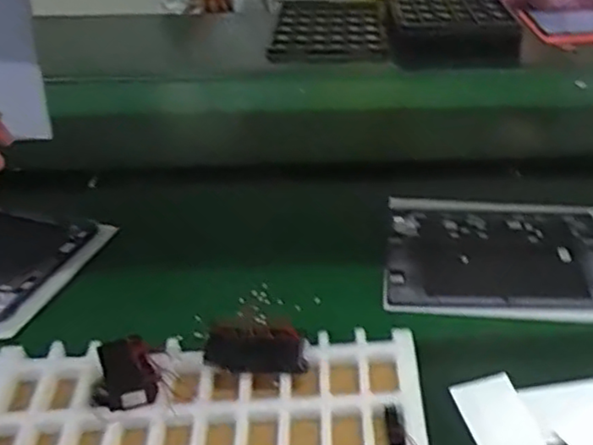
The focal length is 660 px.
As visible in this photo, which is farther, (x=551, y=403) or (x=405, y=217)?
(x=405, y=217)

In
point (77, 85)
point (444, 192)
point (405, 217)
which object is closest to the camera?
point (405, 217)

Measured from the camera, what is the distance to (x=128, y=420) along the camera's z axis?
55.3cm

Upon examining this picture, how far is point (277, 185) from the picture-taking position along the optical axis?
0.949 metres

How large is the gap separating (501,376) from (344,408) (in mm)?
150

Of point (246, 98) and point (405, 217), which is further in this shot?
point (246, 98)

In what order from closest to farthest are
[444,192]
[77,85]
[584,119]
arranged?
[444,192]
[77,85]
[584,119]

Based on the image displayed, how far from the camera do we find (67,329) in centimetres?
69.1

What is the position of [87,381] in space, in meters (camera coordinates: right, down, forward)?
(-0.177, 0.137, 0.588)

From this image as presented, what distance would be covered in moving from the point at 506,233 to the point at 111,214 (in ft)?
1.684

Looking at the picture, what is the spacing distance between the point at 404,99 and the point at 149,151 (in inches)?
18.11

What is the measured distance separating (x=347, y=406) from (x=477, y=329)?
170 millimetres

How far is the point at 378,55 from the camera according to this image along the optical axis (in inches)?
46.77

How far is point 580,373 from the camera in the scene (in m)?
0.587

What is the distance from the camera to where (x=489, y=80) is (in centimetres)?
118.1

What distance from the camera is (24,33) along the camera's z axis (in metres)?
0.956

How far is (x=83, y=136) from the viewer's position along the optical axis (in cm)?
109.9

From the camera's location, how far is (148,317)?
72.2 cm

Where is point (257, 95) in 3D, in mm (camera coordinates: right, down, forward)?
(-64, -221, 1170)

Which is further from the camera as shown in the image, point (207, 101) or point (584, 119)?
point (584, 119)

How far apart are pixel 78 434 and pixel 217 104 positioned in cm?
72.4

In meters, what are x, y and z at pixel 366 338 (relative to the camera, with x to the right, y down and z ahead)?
(0.066, 0.107, 0.603)

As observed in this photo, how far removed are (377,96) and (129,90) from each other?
42.3 centimetres
